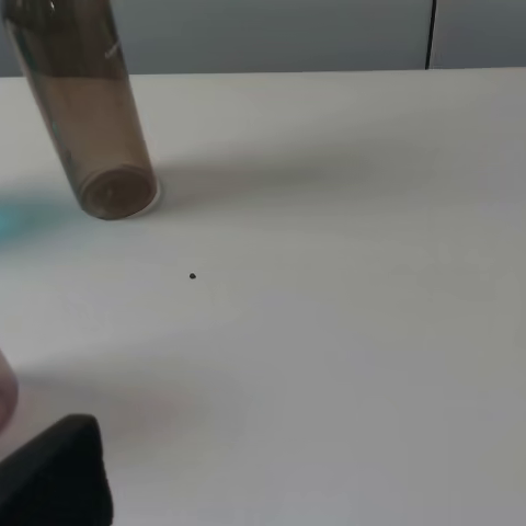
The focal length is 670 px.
Viewed through the wrist-mounted camera, the bottle seen at column 66, row 43 is displaced vertically from the gripper's boresight by 0.040 m up.
In this image, the bottle seen at column 66, row 43 sits on the gripper's left.
